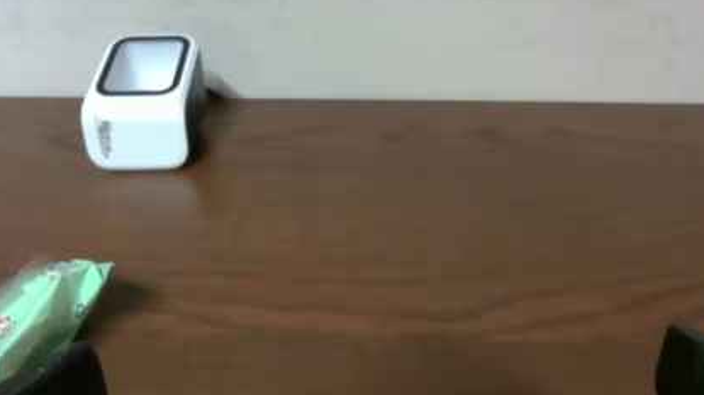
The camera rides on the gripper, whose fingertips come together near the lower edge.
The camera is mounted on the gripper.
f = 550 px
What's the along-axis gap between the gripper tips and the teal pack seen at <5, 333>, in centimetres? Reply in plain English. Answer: Along the gripper's pointing direction, the teal pack seen at <5, 333> lies ahead of the fingertips by 14.2 centimetres.
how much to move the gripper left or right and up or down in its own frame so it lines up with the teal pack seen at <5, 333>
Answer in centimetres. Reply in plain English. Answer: To line the gripper up with the teal pack seen at <5, 333> in its own frame, it should move 18.0 centimetres to the left and 10.8 centimetres down.
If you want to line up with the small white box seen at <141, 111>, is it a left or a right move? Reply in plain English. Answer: Measured against the claw, the small white box seen at <141, 111> lies left.
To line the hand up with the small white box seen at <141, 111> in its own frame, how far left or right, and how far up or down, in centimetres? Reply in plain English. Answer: The sideways and vertical offset from the gripper's axis to the small white box seen at <141, 111> is 18.9 centimetres to the left and 6.2 centimetres down.
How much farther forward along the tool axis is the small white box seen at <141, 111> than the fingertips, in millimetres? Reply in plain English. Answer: For the fingertips to be even with the small white box seen at <141, 111>, the arm must advance 364 millimetres.
